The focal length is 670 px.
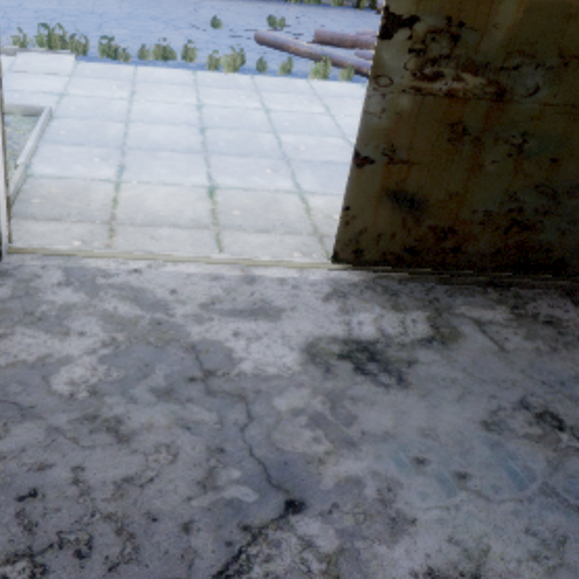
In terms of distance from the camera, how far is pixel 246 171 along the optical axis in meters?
7.71

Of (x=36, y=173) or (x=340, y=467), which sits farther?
(x=36, y=173)

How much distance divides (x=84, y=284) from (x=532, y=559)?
3.44 m

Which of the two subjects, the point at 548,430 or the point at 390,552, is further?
the point at 548,430

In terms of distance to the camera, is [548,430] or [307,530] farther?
[548,430]

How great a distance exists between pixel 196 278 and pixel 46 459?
216 cm

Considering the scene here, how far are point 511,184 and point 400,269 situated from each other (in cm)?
113

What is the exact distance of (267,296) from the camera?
5.31 m

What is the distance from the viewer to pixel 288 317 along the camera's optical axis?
5.10 meters

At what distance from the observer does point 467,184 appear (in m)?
5.67

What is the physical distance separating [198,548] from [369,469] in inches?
44.3

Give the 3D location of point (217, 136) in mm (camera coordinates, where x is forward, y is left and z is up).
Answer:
(8608, 983, 2029)

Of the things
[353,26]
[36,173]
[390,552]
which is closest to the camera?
[390,552]

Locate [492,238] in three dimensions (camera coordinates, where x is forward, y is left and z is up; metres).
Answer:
(6.00, -1.71, 0.46)

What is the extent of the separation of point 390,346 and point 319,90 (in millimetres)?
7285

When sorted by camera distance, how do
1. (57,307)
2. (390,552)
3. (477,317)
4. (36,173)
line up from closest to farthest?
(390,552)
(57,307)
(477,317)
(36,173)

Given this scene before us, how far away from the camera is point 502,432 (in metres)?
4.41

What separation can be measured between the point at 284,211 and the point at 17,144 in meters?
3.28

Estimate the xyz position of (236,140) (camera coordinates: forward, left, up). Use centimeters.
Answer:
(857, 73, 196)

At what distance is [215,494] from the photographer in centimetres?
357

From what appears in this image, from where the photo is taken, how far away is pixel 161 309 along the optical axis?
16.1ft

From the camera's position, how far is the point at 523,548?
3661mm

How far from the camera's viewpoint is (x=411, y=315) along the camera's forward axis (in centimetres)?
541
